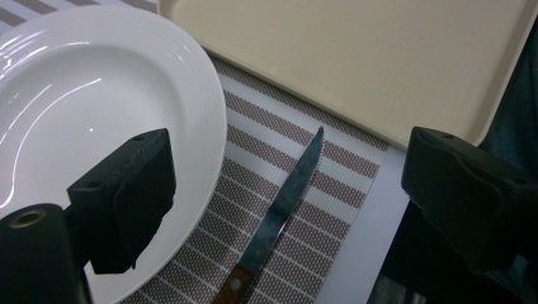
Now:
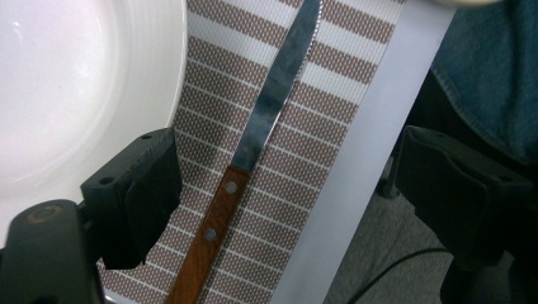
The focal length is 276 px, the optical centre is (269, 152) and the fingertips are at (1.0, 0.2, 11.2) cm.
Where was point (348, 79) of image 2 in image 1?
[342, 202]
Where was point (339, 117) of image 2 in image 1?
[334, 233]
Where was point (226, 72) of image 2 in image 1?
[246, 186]
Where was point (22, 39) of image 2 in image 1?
[91, 142]
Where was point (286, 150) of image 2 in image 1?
[287, 256]
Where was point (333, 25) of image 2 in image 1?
[331, 161]
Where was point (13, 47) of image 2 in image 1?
[82, 145]
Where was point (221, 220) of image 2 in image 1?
out of view
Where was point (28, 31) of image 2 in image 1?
[98, 134]
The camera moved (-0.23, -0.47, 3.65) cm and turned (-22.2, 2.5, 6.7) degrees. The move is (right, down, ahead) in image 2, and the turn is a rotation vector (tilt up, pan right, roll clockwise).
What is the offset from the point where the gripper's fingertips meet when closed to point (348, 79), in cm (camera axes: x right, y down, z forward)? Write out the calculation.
Same point in image 1: (342, 202)
Lens distortion: small
Without the rotation = (342, 202) rotated by (22.2, -2.5, -6.7) degrees = (329, 86)
Parallax in x = 329 - 348 = -19 px
Pixels from centre = 329 - 269 = 60 px
Depth = (focal length * move right - pixels from centre * move ahead) / parallax = (276 * (-0.23) - 60 * 3.65) / (-19) = (-63.48 - 219) / (-19) = -282.48 / (-19) = 14.9 cm
Right of the camera = (x - centre x) * depth / focal length = (348 - 269) * 14.9 / 276 = 4.3 cm
Down from the camera = (y - centre y) * depth / focal length = (79 - 152) * 14.9 / 276 = -3.9 cm
Offset = (right, down, depth) - fingertips = (4.3, -3.9, 14.9) - (1.0, 0.2, 11.2) = (3.3, -4.1, 3.7) cm
Between the fingers? no
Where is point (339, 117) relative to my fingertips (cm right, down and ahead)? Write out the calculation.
Same point in image 1: (334, 233)
Lens distortion: small
Without the rotation = (334, 233) rotated by (22.2, -2.5, -6.7) degrees = (322, 117)
Parallax in x = 322 - 339 = -17 px
Pixels from centre = 322 - 269 = 53 px
Depth = (focal length * move right - pixels from centre * move ahead) / parallax = (276 * (-0.23) - 53 * 3.65) / (-17) = (-63.48 - 193.45) / (-17) = -256.93 / (-17) = 15.1 cm
Right of the camera = (x - centre x) * depth / focal length = (339 - 269) * 15.1 / 276 = 3.8 cm
Down from the camera = (y - centre y) * depth / focal length = (117 - 152) * 15.1 / 276 = -1.9 cm
Offset = (right, down, depth) - fingertips = (3.8, -1.9, 15.1) - (1.0, 0.2, 11.2) = (2.8, -2.1, 3.9) cm
Between the fingers? no
